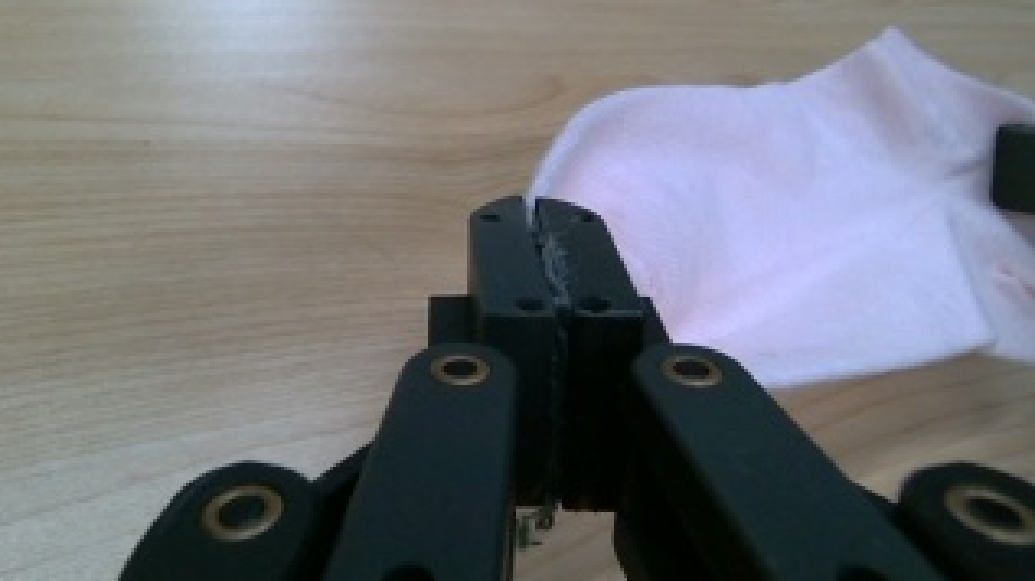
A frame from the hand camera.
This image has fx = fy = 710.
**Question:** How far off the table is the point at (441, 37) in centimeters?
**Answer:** It's 0.0 cm up.

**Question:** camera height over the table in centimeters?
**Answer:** It's 13.9 cm up.

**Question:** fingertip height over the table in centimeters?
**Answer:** The tips are 5.6 cm up.

